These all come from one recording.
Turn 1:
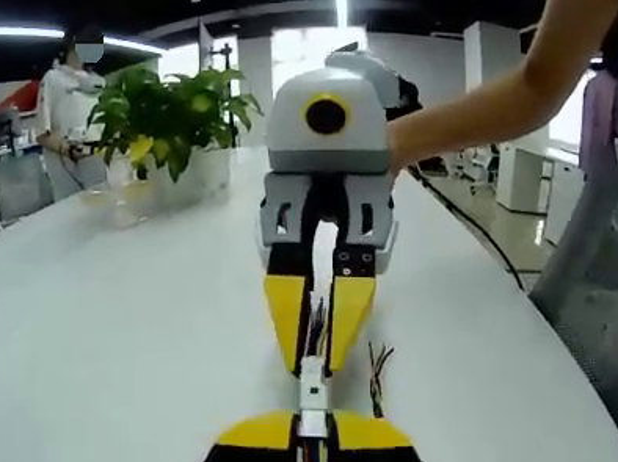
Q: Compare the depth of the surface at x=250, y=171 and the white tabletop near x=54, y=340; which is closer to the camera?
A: The white tabletop near x=54, y=340 is closest.
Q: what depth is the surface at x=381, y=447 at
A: Estimated at 3.0 in.
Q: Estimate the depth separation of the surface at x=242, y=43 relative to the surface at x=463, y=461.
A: Roughly 208.5 in.
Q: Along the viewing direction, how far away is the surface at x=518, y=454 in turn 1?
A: 5.3 in or so.
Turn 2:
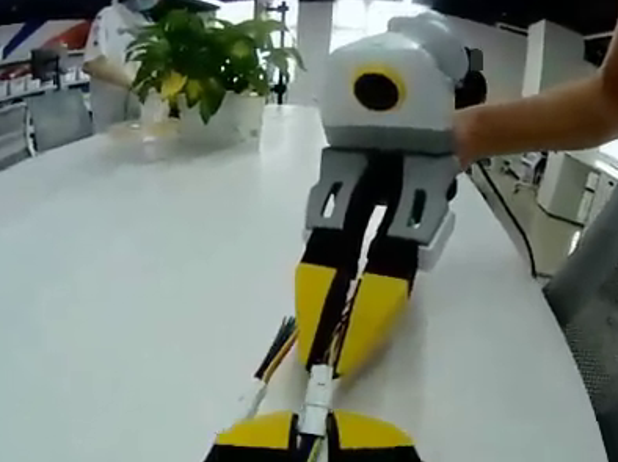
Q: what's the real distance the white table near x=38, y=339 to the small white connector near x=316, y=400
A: roughly 8.1 in
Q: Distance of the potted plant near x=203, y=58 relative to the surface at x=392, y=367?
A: approx 24.8 in
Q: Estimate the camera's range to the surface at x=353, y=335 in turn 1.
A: Close to 5.7 in.
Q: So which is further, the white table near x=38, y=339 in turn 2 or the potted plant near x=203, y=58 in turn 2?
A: I think the potted plant.
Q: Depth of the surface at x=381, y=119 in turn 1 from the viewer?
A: It's roughly 7.4 in from the lens.
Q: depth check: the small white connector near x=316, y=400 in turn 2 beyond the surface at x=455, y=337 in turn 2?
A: nope
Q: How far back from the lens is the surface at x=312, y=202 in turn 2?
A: Looks like 7.5 in.
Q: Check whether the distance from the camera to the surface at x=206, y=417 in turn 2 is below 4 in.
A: nope
